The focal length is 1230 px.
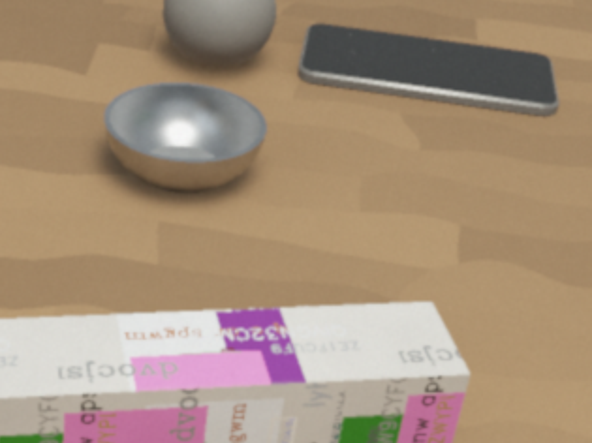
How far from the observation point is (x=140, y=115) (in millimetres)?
640

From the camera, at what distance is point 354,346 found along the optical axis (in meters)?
0.466

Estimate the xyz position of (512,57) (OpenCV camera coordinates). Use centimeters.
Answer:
(13.2, -10.1, 77.6)

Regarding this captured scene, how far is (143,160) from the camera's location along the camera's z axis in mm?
585

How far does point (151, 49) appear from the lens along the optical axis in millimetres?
747

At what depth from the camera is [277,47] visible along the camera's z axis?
769 mm

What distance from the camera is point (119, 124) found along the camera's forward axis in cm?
62.6

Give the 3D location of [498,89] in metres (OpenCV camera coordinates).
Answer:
(0.117, -0.077, 0.737)

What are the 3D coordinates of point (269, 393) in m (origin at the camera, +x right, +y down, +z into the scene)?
(-0.010, 0.062, 0.445)

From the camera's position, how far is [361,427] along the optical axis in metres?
0.465

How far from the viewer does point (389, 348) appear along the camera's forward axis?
0.468 meters

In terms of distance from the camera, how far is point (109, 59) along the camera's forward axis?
731mm
